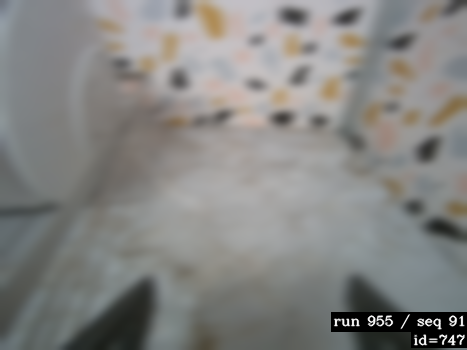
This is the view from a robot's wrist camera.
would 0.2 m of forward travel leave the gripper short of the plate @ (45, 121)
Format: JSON {"answer": false}
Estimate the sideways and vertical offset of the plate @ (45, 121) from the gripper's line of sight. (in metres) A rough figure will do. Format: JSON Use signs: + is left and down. {"left_m": 0.15, "down_m": -0.05}
